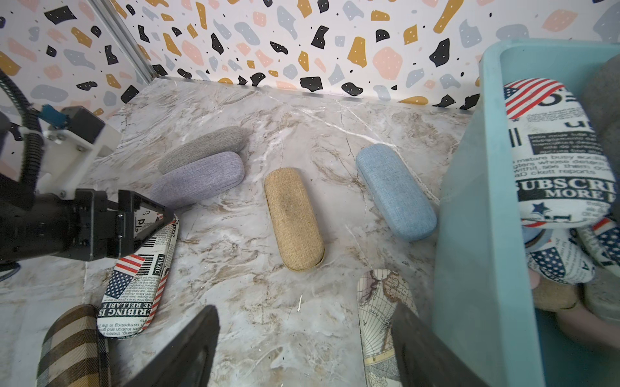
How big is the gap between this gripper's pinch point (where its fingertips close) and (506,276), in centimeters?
9.8

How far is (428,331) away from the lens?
0.076 meters

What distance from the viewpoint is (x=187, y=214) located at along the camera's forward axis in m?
0.364

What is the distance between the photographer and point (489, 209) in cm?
12.6

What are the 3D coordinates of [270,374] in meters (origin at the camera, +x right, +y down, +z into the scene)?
(-0.039, 0.185, 0.237)

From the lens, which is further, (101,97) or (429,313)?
(101,97)

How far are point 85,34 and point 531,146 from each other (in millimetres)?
872

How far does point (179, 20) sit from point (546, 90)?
68.6cm

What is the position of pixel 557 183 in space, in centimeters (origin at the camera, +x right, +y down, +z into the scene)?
(16.6, -0.6, 14.2)

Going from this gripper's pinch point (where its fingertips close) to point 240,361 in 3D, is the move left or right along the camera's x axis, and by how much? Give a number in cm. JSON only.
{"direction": "left", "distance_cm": 7.4}

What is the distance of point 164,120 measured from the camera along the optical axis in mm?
523

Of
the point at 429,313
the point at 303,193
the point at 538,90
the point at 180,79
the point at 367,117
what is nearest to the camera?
the point at 538,90

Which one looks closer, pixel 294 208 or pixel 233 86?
pixel 294 208

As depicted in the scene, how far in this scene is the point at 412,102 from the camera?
476mm

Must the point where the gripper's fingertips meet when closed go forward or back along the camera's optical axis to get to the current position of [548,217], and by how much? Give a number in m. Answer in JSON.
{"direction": "forward", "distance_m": 0.046}

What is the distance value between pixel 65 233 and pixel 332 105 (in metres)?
0.452

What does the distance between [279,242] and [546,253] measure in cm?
25.9

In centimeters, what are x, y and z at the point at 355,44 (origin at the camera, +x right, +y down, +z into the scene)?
(9.9, -27.7, 43.4)

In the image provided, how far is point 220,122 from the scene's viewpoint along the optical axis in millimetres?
493

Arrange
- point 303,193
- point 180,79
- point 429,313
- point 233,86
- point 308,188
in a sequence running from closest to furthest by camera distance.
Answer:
point 429,313 → point 303,193 → point 308,188 → point 233,86 → point 180,79

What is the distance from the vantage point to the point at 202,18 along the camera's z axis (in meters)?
0.499

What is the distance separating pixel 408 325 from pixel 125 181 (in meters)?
0.525

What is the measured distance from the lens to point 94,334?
0.254 meters

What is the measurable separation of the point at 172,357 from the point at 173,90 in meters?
0.693

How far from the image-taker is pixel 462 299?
0.166m

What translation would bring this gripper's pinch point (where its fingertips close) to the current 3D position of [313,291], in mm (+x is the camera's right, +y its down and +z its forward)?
(9, 66, 182)

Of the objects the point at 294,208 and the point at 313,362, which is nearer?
the point at 313,362
